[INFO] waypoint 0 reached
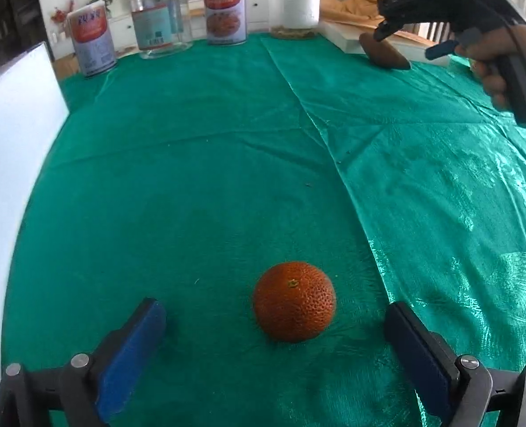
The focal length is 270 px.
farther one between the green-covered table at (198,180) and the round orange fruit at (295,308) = green-covered table
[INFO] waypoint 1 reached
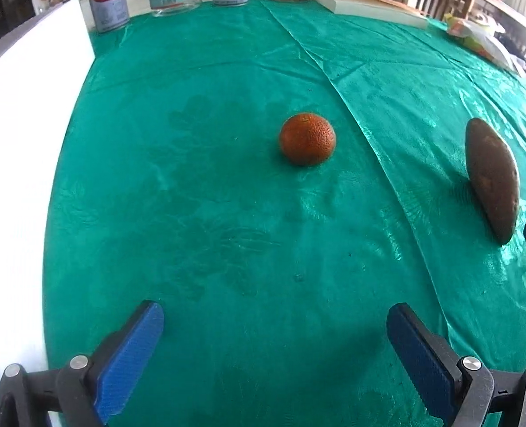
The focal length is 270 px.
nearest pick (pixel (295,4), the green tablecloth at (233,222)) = green tablecloth at (233,222)
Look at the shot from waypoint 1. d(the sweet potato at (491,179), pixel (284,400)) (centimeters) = 17
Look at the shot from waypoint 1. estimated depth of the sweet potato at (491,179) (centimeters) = 13
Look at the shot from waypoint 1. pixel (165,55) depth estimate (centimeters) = 25
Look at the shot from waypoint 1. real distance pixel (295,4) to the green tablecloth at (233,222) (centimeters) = 45
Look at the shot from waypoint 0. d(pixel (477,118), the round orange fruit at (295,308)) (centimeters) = 31
